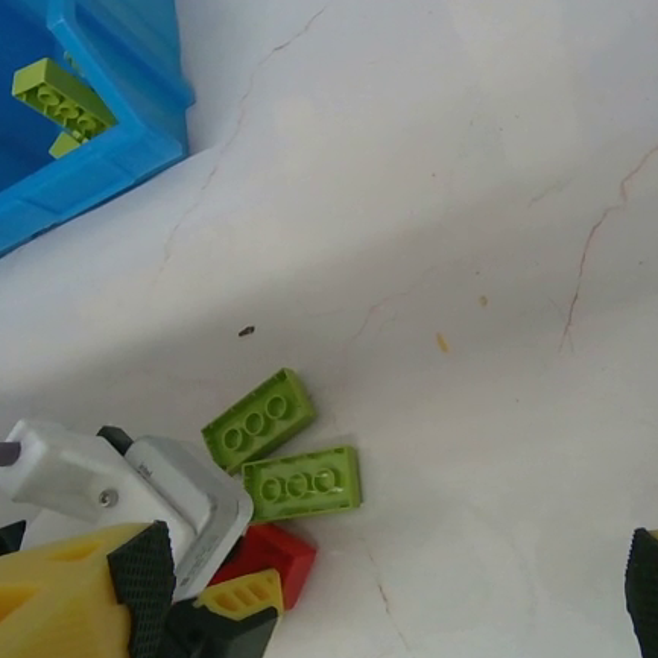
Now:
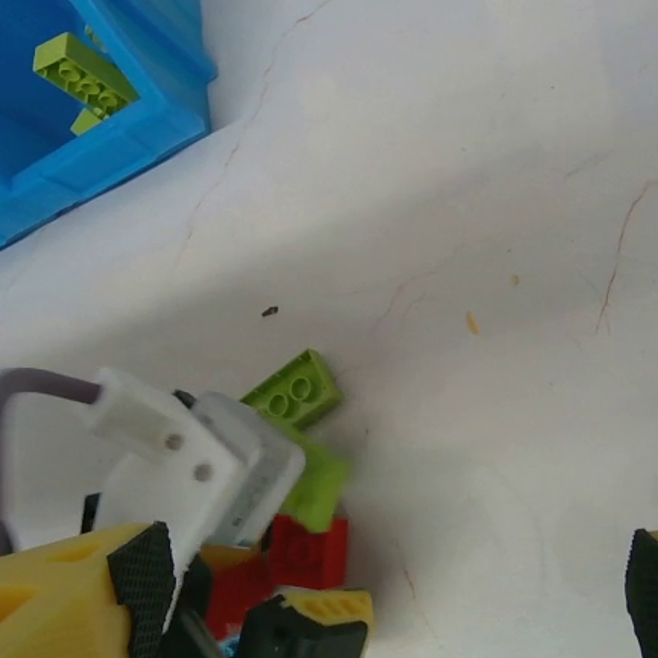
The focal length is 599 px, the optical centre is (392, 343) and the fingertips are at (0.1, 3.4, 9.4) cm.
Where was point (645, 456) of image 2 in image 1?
[611, 469]
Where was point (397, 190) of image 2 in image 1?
[370, 214]
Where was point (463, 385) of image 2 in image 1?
[434, 401]
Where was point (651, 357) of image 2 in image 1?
[613, 375]
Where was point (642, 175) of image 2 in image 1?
[601, 202]
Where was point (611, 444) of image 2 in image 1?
[578, 457]
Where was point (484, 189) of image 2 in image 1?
[453, 213]
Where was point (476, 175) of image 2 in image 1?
[446, 200]
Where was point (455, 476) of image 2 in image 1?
[426, 488]
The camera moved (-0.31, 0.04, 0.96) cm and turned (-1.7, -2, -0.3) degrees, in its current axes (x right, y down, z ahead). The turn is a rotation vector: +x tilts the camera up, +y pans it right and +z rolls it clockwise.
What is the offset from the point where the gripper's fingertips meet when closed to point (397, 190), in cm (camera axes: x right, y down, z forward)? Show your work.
Match in image 1: (370, 214)
Lens distortion: small
Without the rotation = (370, 214) rotated by (1.7, 2, 0.3) degrees = (392, 195)
Disparity in x = 392 - 397 = -5 px, too small to triangulate
Estimated depth ≈ 33.1 cm
Right of the camera = (x - centre x) × depth / focal length = (397 - 392) × 33.1 / 599 = 0.3 cm
Down from the camera = (y - centre y) × depth / focal length = (190 - 343) × 33.1 / 599 = -8.5 cm
Offset = (right, down, depth) - fingertips = (0.3, -8.5, 33.1) - (0.1, 3.4, 9.4) = (0.2, -11.9, 23.7) cm
Would the fingertips close on that exact spot? no
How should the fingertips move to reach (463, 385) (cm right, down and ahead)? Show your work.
Match in image 1: (434, 401)
Lens distortion: small
Without the rotation = (434, 401) rotated by (1.7, 2, 0.3) degrees = (455, 384)
Disparity in x = 455 - 463 = -8 px, too small to triangulate
Estimated depth ≈ 28.9 cm
Right of the camera = (x - centre x) × depth / focal length = (463 - 392) × 28.9 / 599 = 3.4 cm
Down from the camera = (y - centre y) × depth / focal length = (385 - 343) × 28.9 / 599 = 2.0 cm
Offset = (right, down, depth) - fingertips = (3.4, 2.0, 28.9) - (0.1, 3.4, 9.4) = (3.3, -1.4, 19.5) cm
Would the fingertips close on that exact spot? no
